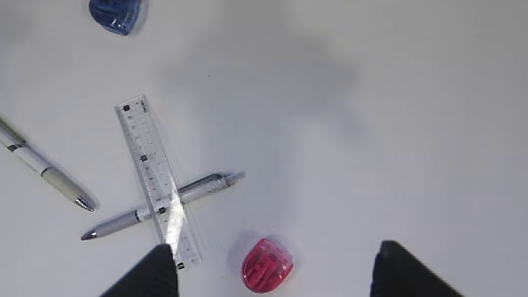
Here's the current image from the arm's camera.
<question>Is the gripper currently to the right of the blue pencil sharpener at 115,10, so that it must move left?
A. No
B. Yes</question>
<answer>B.</answer>
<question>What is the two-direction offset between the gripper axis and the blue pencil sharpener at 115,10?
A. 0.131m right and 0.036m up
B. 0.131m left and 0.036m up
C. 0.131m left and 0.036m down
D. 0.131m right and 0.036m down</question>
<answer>B.</answer>
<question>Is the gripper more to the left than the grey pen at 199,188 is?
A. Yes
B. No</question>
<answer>B.</answer>
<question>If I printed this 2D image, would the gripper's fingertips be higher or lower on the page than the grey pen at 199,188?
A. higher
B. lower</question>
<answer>B.</answer>
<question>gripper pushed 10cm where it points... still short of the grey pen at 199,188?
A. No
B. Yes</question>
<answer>B.</answer>
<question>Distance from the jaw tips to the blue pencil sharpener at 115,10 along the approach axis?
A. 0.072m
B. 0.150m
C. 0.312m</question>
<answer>C.</answer>
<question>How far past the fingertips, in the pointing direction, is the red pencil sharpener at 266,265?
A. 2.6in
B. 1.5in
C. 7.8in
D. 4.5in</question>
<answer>C.</answer>
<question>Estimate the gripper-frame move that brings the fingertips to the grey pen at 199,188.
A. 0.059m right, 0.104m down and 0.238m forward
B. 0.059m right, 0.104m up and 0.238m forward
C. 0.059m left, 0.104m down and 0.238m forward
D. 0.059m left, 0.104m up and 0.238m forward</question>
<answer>C.</answer>
